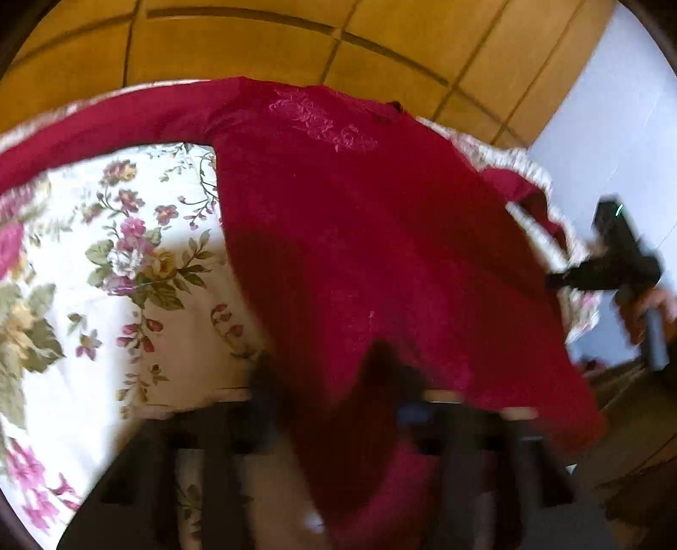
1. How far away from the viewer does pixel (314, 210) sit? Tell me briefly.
The distance between the lens and pixel (314, 210) is 162 millimetres.
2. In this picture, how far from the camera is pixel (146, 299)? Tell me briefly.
The camera is separated from pixel (146, 299) by 99 millimetres.
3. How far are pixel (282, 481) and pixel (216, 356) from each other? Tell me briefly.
The straight-line distance between pixel (282, 481) and pixel (216, 356) is 58 millimetres.
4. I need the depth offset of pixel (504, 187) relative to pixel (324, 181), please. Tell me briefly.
The depth gap between pixel (324, 181) and the farther pixel (504, 187) is 176 millimetres.
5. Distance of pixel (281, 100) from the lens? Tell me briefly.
Along the camera's viewing axis, pixel (281, 100) is 226 millimetres out.
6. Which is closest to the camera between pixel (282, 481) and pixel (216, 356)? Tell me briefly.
Between pixel (282, 481) and pixel (216, 356), the one that comes first in depth is pixel (282, 481).
